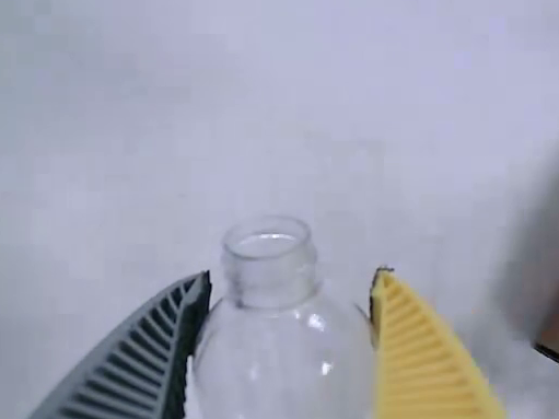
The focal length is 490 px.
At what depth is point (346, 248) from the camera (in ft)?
0.79

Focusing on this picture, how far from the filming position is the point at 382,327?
0.11 meters

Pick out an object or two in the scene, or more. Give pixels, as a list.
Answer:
- clear bottle [277, 373]

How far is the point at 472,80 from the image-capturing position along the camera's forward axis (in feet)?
0.80

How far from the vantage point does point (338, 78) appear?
9.38 inches

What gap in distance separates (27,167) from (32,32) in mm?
64

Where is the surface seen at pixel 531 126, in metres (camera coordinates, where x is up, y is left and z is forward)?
(0.040, -0.121, 0.244)

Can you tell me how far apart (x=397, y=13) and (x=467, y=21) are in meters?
0.03

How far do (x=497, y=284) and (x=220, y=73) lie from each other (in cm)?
16.8

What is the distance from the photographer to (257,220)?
9.36 inches

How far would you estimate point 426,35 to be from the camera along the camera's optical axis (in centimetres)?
24.1

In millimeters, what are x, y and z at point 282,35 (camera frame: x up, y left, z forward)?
(83, -1, 237)

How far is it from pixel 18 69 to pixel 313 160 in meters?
0.15

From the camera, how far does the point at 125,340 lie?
0.322 feet

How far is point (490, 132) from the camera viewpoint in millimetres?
243
